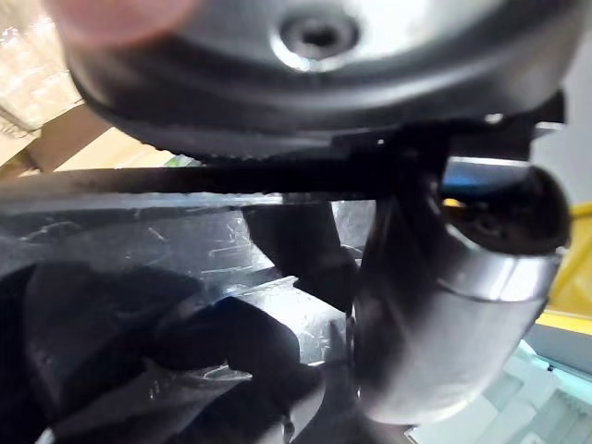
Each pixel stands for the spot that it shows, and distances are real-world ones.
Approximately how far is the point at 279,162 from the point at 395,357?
60 mm

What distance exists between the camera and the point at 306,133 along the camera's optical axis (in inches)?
2.06

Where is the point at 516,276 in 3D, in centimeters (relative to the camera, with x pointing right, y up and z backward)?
(3.5, -0.7, -4.7)

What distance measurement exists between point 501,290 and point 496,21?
0.04 meters

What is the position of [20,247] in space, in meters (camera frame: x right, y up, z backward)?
(-0.083, -0.003, -0.078)

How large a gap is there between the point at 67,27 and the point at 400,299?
0.254ft

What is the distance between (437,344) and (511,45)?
5.6 centimetres

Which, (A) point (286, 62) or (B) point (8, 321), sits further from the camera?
(B) point (8, 321)

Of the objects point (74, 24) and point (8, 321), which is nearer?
point (74, 24)

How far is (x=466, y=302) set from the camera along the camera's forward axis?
2.04 inches

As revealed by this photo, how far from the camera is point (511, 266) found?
0.150ft

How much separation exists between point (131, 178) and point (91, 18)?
1.45 inches

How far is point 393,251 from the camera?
61 millimetres

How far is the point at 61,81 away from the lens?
0.33 metres

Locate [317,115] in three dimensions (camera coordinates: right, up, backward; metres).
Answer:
(0.002, 0.021, -0.048)

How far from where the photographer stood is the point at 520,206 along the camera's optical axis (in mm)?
54

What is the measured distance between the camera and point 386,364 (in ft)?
0.24

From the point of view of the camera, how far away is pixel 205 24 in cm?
3.8

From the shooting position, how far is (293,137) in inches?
2.13
